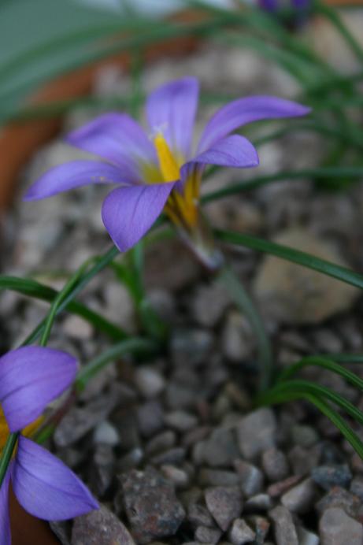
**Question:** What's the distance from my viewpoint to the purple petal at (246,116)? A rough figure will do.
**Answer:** Somewhere near 14 centimeters.

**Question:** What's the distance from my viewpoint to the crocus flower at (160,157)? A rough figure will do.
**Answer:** Somewhere near 15 centimeters.

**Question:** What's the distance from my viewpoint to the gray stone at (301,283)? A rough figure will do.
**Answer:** Somewhere near 17 centimeters.

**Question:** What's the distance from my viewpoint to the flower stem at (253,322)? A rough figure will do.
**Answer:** Somewhere near 16 centimeters.

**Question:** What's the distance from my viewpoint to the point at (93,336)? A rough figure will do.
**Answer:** Somewhere near 17 centimeters.

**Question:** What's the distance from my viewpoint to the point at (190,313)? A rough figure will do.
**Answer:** Somewhere near 18 centimeters.

